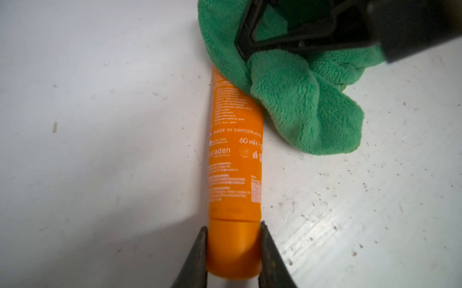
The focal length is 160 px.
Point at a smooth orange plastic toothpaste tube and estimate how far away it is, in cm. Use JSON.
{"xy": [236, 131], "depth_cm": 9.6}
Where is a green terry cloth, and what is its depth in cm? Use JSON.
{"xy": [297, 86], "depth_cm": 9.2}
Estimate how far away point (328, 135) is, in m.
0.102
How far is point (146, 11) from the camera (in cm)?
14.4
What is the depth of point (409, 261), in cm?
10.2
